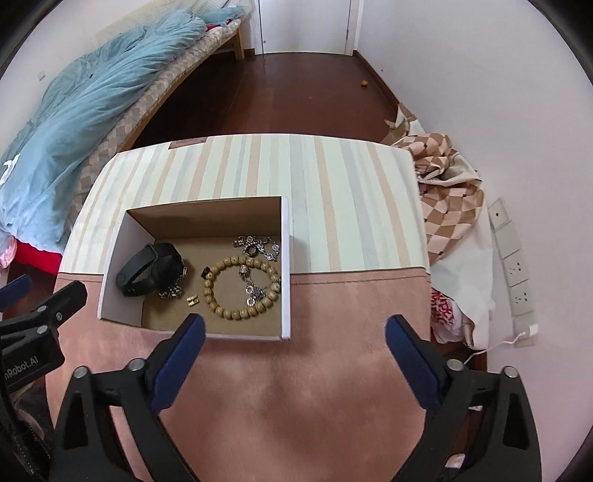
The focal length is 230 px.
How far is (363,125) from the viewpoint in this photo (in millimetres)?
1039

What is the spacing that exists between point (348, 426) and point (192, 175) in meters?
0.378

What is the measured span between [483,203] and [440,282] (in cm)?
26.9

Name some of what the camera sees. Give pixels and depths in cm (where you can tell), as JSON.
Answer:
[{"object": "checkered cloth", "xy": [444, 193], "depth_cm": 57.1}, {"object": "small black ring", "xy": [205, 271]}, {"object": "white cardboard box", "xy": [285, 267], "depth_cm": 17.1}, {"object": "wooden bead bracelet", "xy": [241, 287]}, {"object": "black wristband", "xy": [148, 268], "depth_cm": 19.9}]

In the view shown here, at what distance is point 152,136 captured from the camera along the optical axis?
1.027 m

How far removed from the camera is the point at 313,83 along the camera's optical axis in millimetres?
1241

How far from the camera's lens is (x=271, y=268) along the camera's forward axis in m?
0.237

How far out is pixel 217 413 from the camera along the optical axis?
0.596ft

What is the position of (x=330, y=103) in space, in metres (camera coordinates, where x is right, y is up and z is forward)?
(0.208, 0.871, 1.122)

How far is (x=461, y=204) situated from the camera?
0.528m

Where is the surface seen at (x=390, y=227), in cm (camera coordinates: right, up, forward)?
(11.9, 3.0, 26.7)

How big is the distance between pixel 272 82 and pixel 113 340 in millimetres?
1644

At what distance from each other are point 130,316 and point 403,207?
14.28 inches

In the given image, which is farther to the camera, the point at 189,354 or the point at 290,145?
the point at 290,145

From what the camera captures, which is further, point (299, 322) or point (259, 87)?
point (259, 87)

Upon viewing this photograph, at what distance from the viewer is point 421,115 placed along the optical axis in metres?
0.851

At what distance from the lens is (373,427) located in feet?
0.575

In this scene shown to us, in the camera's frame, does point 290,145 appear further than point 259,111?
No
